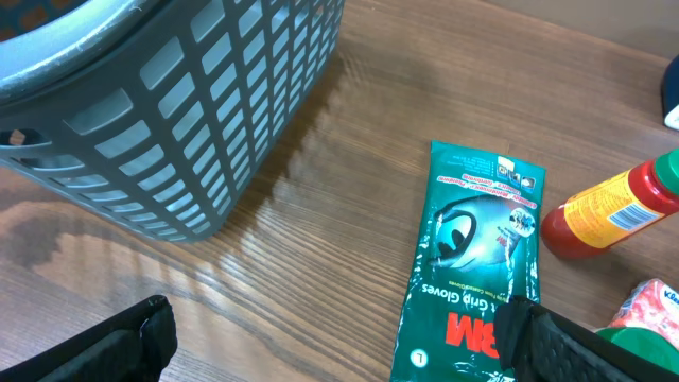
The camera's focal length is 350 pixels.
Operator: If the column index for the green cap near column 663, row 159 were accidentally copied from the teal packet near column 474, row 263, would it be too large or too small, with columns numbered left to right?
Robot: too small
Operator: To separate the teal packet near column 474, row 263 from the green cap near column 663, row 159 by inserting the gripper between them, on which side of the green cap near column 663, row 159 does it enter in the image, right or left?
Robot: left
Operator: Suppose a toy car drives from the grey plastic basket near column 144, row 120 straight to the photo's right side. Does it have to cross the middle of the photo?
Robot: yes
